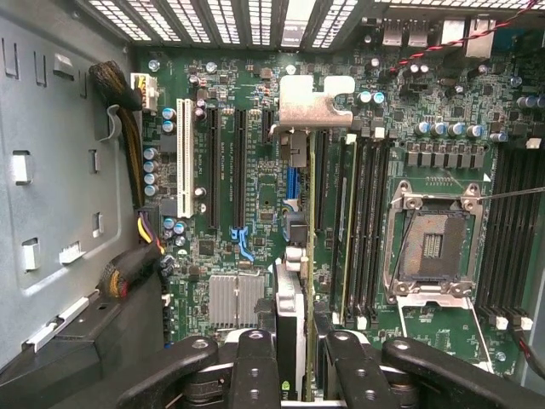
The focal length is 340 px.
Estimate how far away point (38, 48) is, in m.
0.147
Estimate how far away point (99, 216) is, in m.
0.207
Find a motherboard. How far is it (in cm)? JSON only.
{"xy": [255, 204], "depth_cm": 26.3}
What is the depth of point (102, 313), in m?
0.183
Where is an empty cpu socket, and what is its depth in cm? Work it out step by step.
Location: (434, 244)
Edge pixels: (387, 236), (477, 244)
Span in pixels = sqrt((477 - 387)**2 + (244 - 236)**2) = 90 px
Actual span ~ 7.6 cm
Depth = focal length * actual span / span in pixels = 340 * 7.6 / 90 = 28.7 cm
